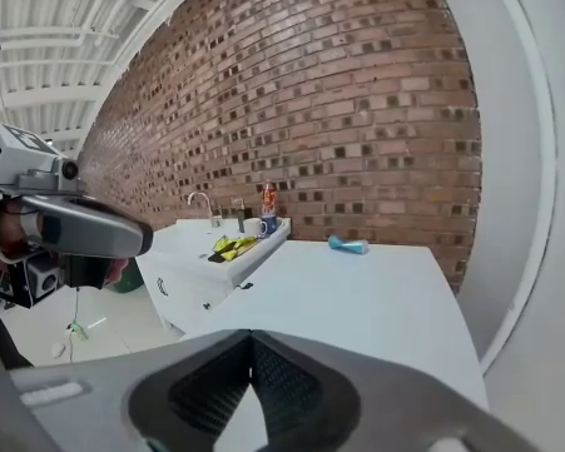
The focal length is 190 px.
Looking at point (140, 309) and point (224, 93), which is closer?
point (224, 93)

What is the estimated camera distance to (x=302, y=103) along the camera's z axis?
2.572ft

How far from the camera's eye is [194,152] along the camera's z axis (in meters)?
1.140

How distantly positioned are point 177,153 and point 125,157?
998 millimetres

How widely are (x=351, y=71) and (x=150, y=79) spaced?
4.991ft

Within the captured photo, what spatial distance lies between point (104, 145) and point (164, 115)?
1.644m

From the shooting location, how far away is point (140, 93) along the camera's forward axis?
1.201 meters

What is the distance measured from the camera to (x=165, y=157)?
4.208 feet

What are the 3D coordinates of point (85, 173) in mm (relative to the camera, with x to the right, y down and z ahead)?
(-3915, -1152, 2569)

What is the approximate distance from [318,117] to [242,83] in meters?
0.461

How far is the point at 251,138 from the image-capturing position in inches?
37.20

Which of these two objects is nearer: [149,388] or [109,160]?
[149,388]

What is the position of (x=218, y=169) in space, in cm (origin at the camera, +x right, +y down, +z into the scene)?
(-38.6, -35.3, 110.1)

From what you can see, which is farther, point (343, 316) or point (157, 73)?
point (157, 73)

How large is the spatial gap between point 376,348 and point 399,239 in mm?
607

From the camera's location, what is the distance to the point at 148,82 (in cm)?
112.7

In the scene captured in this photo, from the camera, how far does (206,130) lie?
104.7 cm

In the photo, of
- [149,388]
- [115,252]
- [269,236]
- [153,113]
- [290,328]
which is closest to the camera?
[149,388]

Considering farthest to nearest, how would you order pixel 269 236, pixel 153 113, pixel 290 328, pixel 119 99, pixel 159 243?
1. pixel 119 99
2. pixel 153 113
3. pixel 159 243
4. pixel 269 236
5. pixel 290 328

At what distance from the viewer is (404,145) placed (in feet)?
2.218

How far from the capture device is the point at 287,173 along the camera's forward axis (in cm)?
92.5

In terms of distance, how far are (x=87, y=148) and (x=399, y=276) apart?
4463 mm

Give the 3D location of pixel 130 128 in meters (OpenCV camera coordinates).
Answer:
(-1.449, -0.999, 1.399)
